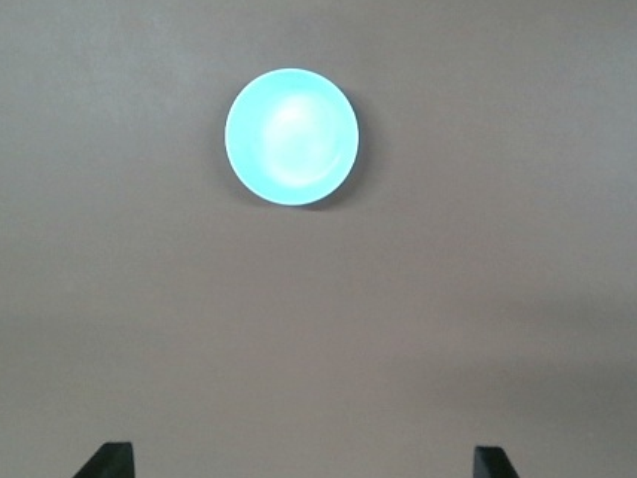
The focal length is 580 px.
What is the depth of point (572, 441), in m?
0.58
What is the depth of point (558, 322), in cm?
56.2
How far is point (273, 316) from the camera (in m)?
0.57
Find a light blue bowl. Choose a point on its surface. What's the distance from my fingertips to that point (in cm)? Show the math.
Where the fingertips would meet: pixel (309, 459), depth ≈ 16.4 cm
Light blue bowl: pixel (292, 139), depth ≈ 54.7 cm
Ahead = object depth - fingertip depth = 54.7 - 16.4 = 38.3 cm
Right of the fingertips ≈ -4.2 cm
Down from the fingertips ≈ -16.4 cm
Straight-line distance = √(ahead² + right² + down²) = √(38.3² + (-4.2)² + (-16.4)²) = 41.9 cm
